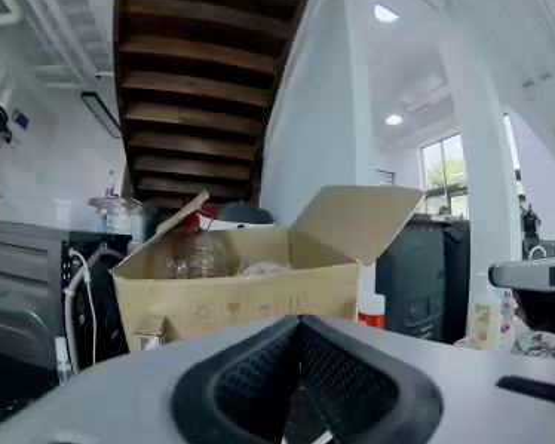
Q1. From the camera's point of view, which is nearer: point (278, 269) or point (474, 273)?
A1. point (278, 269)

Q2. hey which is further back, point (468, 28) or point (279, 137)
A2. point (279, 137)

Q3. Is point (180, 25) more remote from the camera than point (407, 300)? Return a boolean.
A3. true

